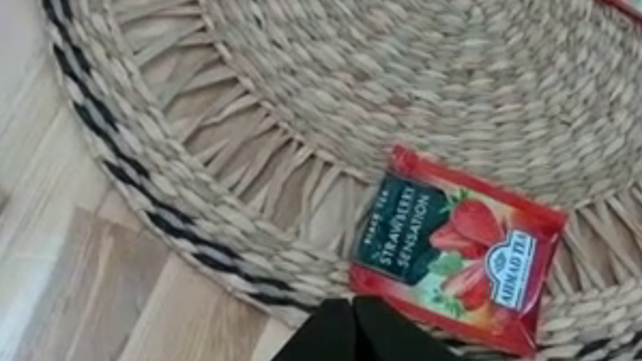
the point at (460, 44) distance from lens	31.4 cm
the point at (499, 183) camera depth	29.3 cm
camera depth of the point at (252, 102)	28.8 cm
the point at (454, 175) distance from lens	27.7 cm
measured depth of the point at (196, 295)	25.8 cm
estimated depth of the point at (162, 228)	26.3 cm
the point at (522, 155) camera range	30.0 cm
